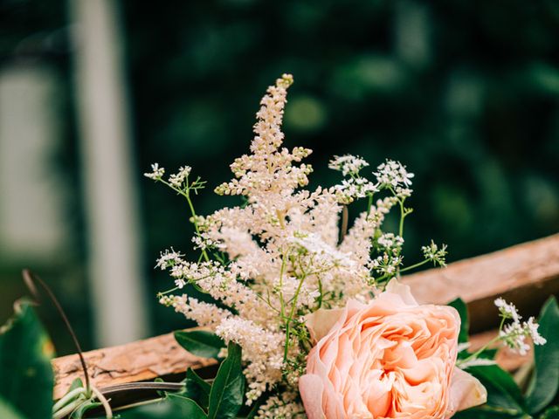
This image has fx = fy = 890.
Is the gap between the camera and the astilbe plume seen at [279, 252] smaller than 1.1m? yes
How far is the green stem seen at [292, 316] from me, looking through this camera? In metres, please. In camera coordinates, the green stem seen at [292, 316] has a depth of 0.44m.
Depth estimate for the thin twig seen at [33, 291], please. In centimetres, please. The distance from the camera to the thin twig seen at [33, 291] is 41cm.
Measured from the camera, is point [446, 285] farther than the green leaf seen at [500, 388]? yes
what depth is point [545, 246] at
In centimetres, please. Along the camera's viewing axis, point [545, 246] is 60cm out.
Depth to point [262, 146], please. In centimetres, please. Looking through the camera, point [262, 146] is about 43cm away.
